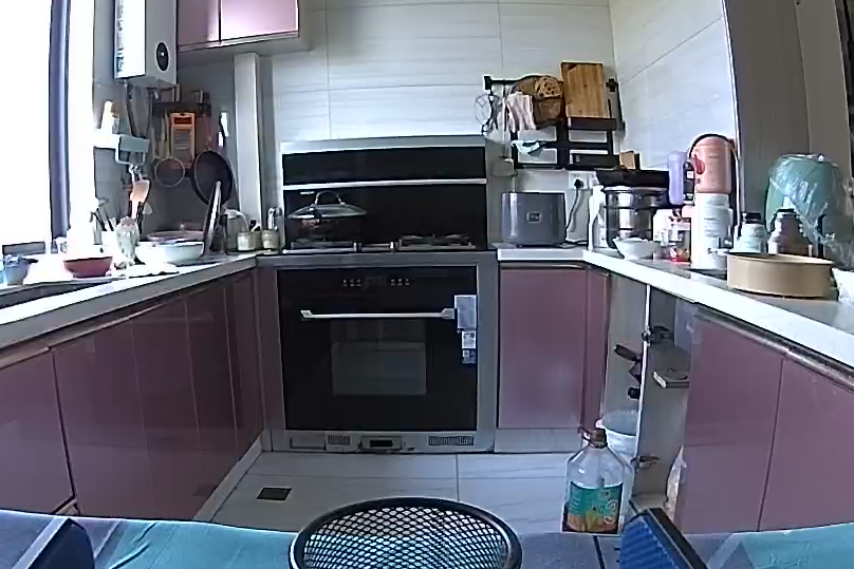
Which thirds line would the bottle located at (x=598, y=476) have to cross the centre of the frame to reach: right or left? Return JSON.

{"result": "left"}

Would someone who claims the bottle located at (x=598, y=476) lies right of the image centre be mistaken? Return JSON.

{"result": "no"}

